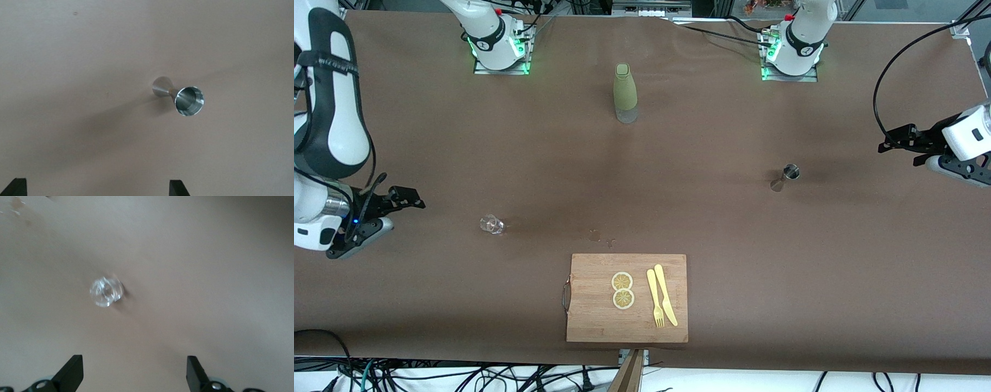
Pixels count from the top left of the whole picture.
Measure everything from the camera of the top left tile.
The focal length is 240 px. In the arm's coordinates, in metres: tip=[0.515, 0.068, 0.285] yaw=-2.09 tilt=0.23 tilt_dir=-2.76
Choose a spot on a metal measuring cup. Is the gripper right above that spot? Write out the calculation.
Metal measuring cup: pixel (183, 97)
Spot straight below the gripper: (79, 91)
Offset right in the picture ≈ 0.166 m
Offset up in the picture ≈ -0.003 m
Picture right, in the arm's axes = (cos(yaw), sin(yaw)) = (cos(-2.09), sin(-2.09)) = (-0.496, -0.868)
Picture up, in the arm's axes = (-sin(yaw), cos(yaw)) = (0.868, -0.496)
Move = offset right * picture right + offset up * picture up = 0.166 * (-0.496, -0.868) + (-0.003) * (0.868, -0.496) = (-0.085, -0.143) m
New position = tip + move = (0.515, 0.068) + (-0.085, -0.143) = (0.430, -0.075) m
Distance to move = sqrt((-0.085)^2 + (-0.143)^2) = 0.166 m
Lined up (within 0.02 m)? 0.166 >= 0.02, so no
